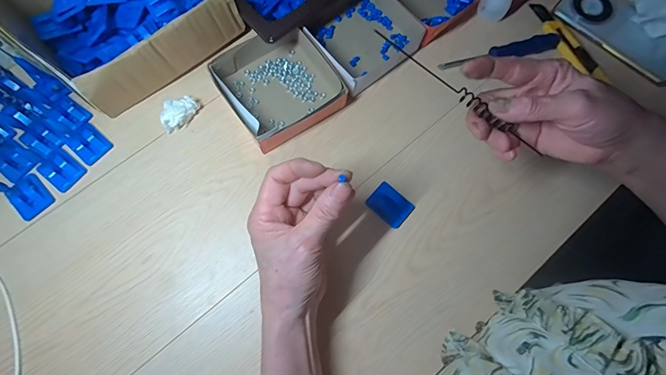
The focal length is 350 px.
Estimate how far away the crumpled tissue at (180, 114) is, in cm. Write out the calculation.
Opposite edges: (160, 121), (199, 101)
True span parallel to the image plane ≈ 5.1 cm
Span in the image = √((199 - 160)² + (121 - 101)²) = 44 px
Distance = focal length · true span / span in the image = 350 · 5.1 / 44 = 40.6 cm
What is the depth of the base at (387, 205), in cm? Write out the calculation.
Opposite edges: (373, 191), (405, 219)
True span parallel to the image plane ≈ 4.7 cm
Span in the image = √((405 - 373)² + (219 - 191)²) = 43 px
Distance = focal length · true span / span in the image = 350 · 4.7 / 43 = 38.3 cm
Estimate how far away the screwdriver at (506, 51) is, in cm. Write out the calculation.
Opposite edges: (439, 68), (560, 38)
True span parallel to the image plane ≈ 15.6 cm
Span in the image = √((560 - 439)² + (68 - 38)²) = 125 px
Distance = focal length · true span / span in the image = 350 · 15.6 / 125 = 43.7 cm
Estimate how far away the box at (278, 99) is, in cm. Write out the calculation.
Opposite edges: (235, 114), (327, 56)
True span parallel to the image plane ≈ 13.0 cm
Span in the image = √((327 - 235)² + (114 - 56)²) = 109 px
Distance = focal length · true span / span in the image = 350 · 13.0 / 109 = 41.7 cm
